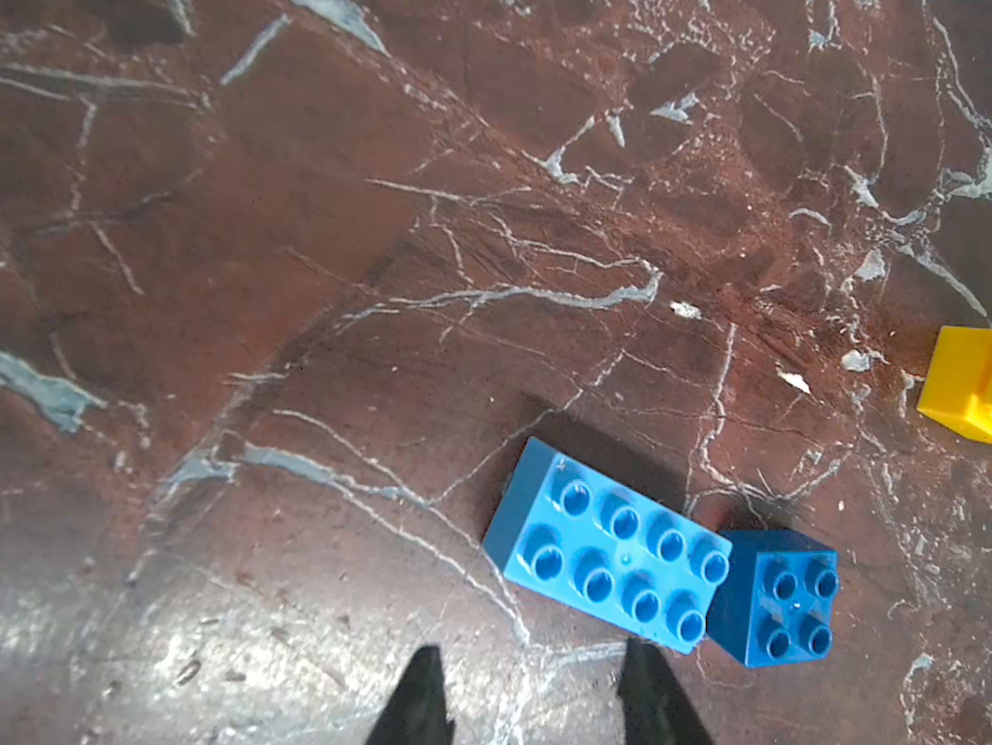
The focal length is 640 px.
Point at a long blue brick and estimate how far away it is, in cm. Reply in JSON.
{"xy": [582, 541], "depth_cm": 16.7}
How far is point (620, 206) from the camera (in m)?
0.189
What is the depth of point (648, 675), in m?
0.084
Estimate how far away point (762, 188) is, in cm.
20.8
